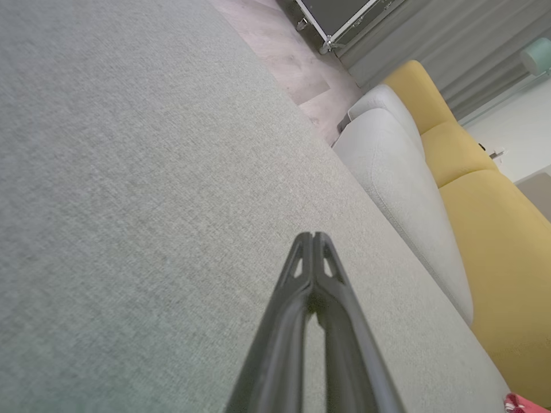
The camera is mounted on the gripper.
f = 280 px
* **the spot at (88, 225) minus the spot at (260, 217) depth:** -7 cm
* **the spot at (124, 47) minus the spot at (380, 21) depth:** -277 cm
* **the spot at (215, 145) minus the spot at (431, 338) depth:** -8 cm
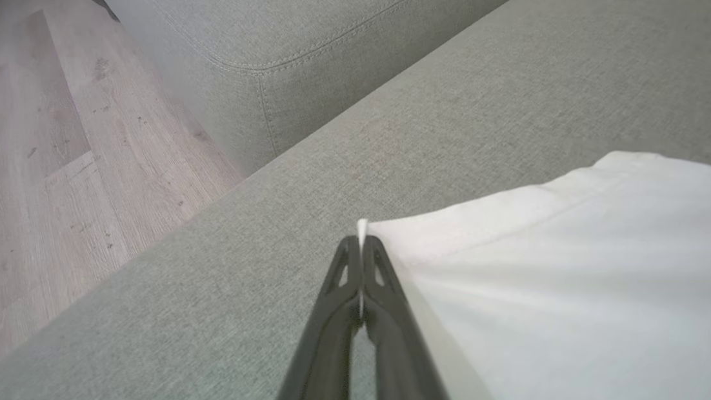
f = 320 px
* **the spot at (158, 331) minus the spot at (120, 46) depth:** -93 cm
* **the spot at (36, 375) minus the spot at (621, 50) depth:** -5 cm
